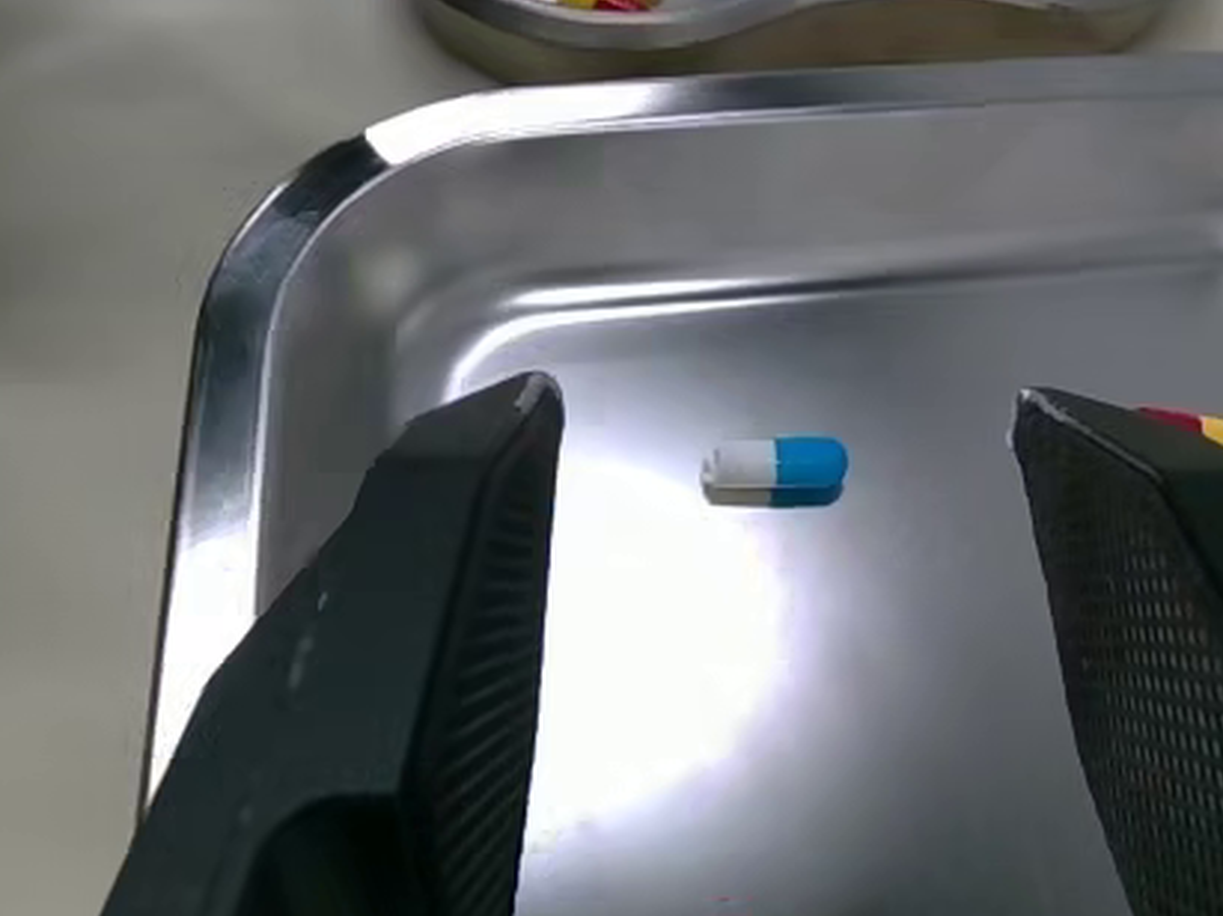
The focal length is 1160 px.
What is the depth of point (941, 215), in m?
0.204
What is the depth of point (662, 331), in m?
0.196
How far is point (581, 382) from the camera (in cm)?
18.8
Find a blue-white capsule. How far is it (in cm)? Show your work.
Pixel: (790, 471)
Opposite edges: (703, 471), (846, 471)
Size in pixels = 846 - 703 = 143 px
Real size ≈ 2.2 cm
Depth = focal length * real size / size in pixels = 1160 * 2.2 / 143 = 17.8 cm
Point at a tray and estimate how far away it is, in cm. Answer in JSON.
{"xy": [807, 724], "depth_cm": 15.8}
